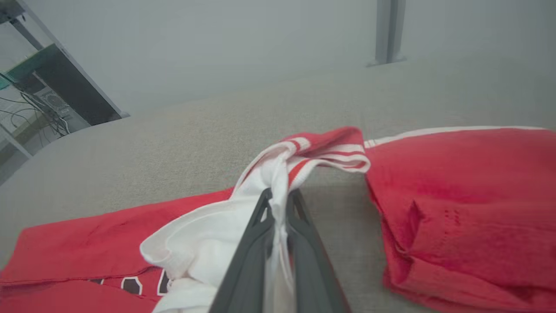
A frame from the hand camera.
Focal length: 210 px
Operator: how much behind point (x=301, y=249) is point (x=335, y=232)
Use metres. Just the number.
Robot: 0.111
